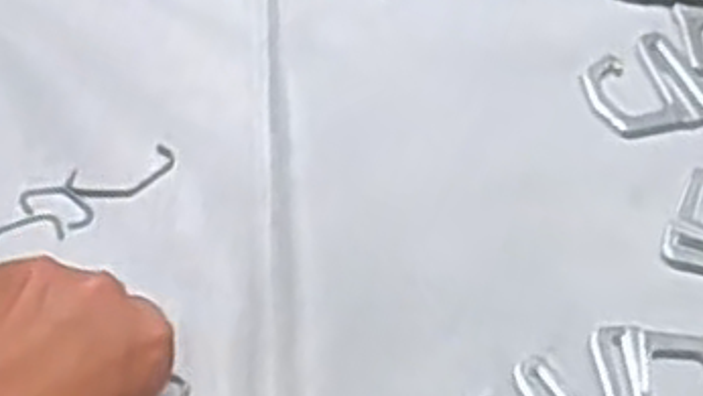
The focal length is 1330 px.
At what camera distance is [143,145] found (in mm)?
539

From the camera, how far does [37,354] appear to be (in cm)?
39.0

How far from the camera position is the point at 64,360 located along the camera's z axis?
1.286ft

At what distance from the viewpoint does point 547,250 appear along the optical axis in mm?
536

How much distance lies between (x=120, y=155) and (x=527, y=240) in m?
0.166

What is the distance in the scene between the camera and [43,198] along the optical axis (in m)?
0.522

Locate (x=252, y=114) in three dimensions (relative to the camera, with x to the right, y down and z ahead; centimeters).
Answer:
(-4.1, -3.5, 55.3)

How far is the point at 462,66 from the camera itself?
22.87 inches

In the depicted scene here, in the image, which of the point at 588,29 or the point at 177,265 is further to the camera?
the point at 588,29

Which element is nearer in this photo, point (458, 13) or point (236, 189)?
point (236, 189)

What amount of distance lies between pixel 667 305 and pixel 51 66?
0.884 ft

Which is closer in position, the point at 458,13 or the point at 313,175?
the point at 313,175

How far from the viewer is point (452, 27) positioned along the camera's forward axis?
1.938 ft

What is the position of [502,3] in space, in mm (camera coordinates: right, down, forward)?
(67, -87, 602)

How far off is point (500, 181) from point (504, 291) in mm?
50

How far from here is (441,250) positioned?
53.0 centimetres

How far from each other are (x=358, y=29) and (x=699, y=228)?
165 mm

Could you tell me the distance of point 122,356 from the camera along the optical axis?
401mm

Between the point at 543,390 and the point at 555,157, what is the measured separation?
0.105 meters

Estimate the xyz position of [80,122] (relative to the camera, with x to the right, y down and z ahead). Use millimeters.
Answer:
(-112, -31, 543)
